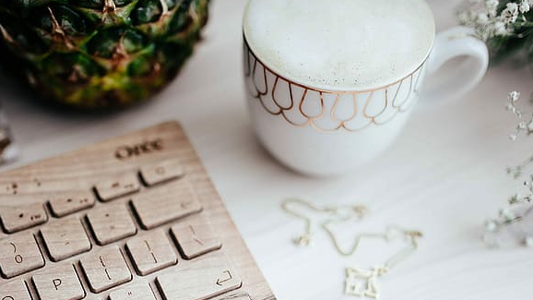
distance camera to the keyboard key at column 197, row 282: 28.0 cm
